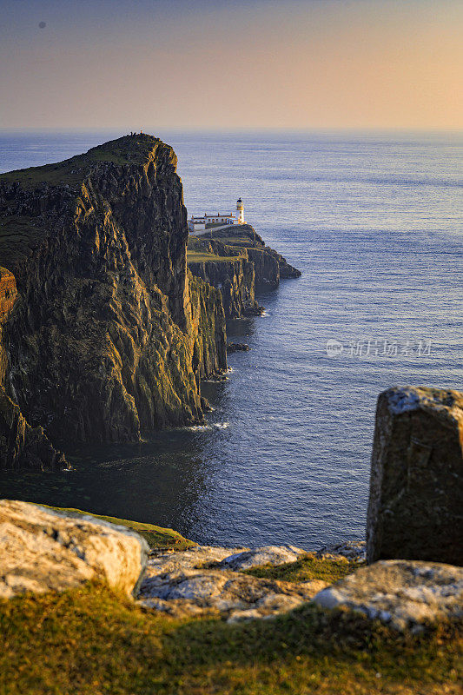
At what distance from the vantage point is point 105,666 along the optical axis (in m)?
19.2

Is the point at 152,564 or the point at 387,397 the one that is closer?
the point at 387,397

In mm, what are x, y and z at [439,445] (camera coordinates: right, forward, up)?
(7891, 24266, -3714)

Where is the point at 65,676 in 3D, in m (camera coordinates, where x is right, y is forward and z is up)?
(-4.84, 18.62, -9.59)

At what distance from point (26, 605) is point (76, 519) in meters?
6.09

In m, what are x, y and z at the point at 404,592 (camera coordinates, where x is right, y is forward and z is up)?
(5.48, 20.23, -7.75)

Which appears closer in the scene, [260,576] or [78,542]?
[78,542]

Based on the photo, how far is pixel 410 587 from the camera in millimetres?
20500

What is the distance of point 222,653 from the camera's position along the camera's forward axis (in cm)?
1972

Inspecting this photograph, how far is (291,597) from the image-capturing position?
26.7 meters

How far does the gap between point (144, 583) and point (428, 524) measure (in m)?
13.5

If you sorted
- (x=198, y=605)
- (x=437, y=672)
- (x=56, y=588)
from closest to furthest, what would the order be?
(x=437, y=672)
(x=56, y=588)
(x=198, y=605)

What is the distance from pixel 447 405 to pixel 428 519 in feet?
14.5

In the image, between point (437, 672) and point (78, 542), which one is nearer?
point (437, 672)

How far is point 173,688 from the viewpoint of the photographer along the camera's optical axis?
712 inches

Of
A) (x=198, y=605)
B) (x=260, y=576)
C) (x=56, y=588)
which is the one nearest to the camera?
(x=56, y=588)

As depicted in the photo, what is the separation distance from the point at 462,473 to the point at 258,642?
9.97 meters

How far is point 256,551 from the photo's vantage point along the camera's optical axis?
42.8 meters

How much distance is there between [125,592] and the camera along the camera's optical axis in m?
24.4

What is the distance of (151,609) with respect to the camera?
79.0 feet

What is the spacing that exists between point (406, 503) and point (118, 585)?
37.4 ft

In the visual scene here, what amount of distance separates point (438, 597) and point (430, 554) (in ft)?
14.9

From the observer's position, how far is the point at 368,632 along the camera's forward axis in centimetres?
1902
